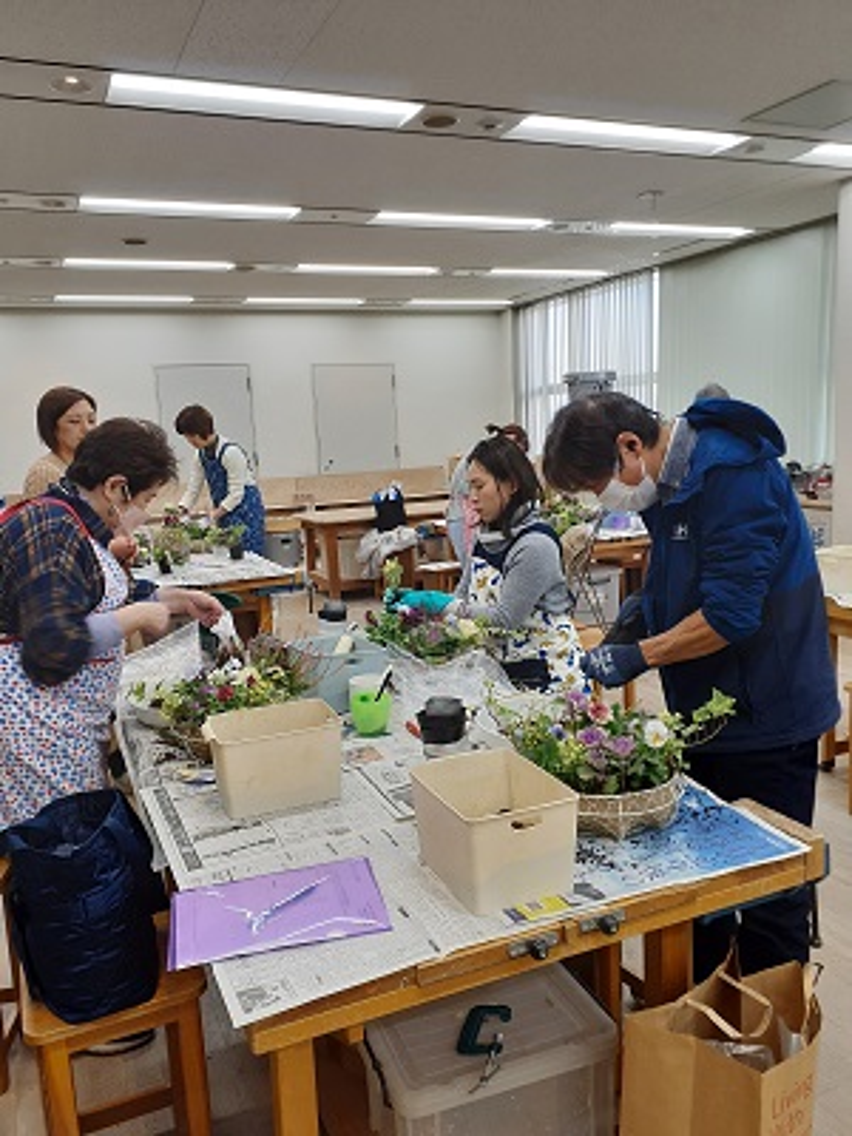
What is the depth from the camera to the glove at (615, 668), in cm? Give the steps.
Opposite edges: (581, 667), (649, 667)
Actual span across the view ≈ 12.9 cm
Apparent span = 649 − 581 = 68 px
Focal length ≈ 890 px
Depth = focal length × actual span ÷ apparent span = 890 × 12.9 ÷ 68 = 168.8 cm
